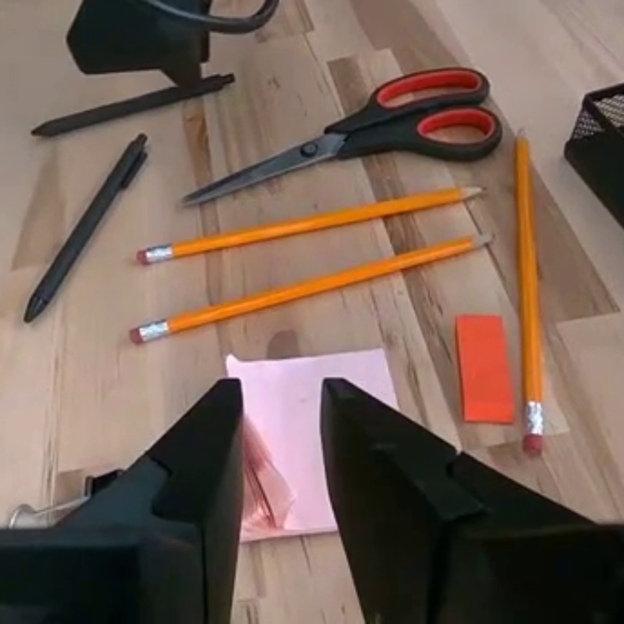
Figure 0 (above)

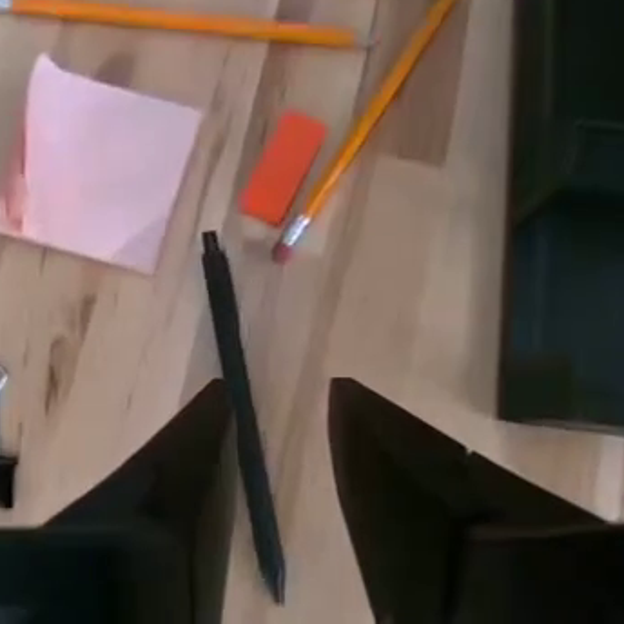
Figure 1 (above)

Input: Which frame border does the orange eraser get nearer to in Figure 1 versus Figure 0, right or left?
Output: left
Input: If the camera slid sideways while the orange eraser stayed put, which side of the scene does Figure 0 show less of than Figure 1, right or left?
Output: right
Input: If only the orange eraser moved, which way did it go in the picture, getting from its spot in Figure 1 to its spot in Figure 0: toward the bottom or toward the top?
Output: toward the bottom
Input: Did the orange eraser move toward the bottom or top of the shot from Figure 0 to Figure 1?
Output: top
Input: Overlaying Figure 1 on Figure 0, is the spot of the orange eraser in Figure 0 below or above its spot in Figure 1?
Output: below
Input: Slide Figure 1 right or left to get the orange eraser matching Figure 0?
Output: right
